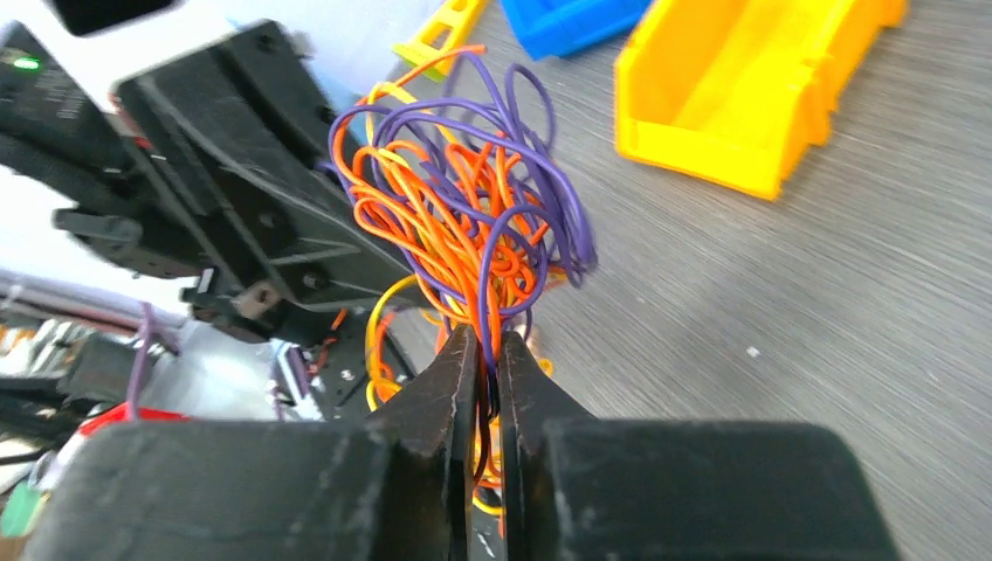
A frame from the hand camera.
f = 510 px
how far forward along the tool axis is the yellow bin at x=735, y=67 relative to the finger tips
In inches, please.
11.0in.
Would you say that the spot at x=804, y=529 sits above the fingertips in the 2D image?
No.
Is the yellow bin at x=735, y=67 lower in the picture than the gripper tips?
No.
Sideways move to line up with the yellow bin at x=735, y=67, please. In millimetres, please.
Right 178mm.
